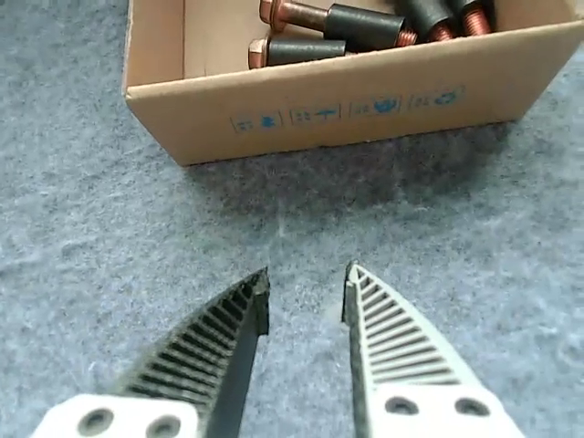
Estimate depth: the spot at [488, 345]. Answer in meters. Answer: 0.146 meters
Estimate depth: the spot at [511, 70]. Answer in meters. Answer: 0.141 meters
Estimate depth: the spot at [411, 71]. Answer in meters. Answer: 0.137 meters
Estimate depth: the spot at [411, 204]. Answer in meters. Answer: 0.168 meters
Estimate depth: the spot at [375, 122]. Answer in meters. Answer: 0.166 meters
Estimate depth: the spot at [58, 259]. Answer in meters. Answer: 0.183 meters
